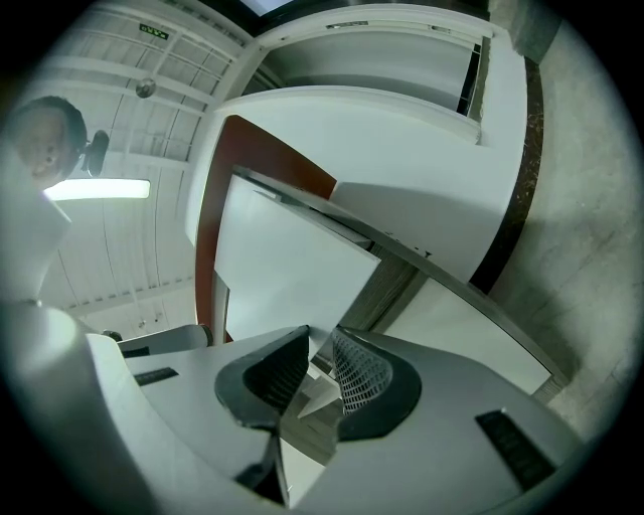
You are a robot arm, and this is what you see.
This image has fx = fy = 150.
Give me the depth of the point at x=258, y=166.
275 mm
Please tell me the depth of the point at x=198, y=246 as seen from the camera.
258 mm
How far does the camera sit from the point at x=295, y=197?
182 mm
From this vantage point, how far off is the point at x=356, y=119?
494 mm
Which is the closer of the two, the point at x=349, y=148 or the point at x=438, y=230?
the point at x=438, y=230
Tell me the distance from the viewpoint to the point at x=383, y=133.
462 mm
